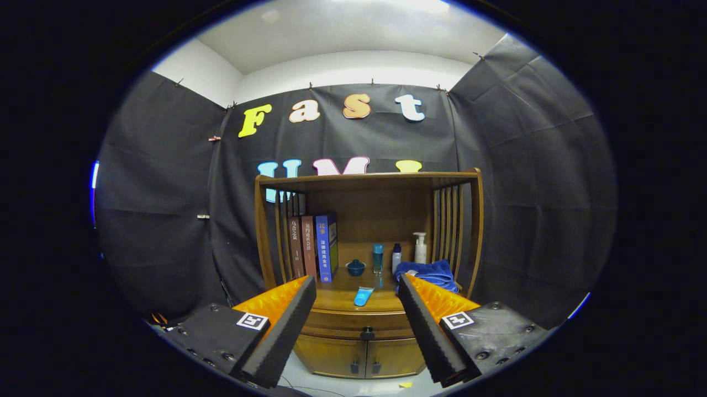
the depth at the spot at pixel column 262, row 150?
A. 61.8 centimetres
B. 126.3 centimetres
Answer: B
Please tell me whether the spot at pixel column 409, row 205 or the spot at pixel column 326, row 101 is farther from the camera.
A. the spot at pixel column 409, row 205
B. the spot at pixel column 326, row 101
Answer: B
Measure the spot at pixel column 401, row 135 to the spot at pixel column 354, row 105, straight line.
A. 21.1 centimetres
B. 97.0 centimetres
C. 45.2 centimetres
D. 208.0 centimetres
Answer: C
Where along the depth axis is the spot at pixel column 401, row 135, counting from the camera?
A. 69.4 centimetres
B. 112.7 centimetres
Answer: B
